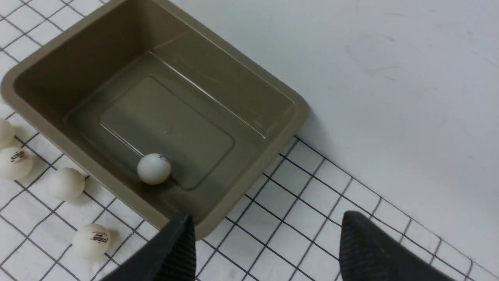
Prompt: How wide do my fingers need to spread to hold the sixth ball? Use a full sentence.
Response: The sixth ball is approximately 41 mm in width.

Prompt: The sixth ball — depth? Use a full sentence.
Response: The camera is separated from the sixth ball by 442 mm.

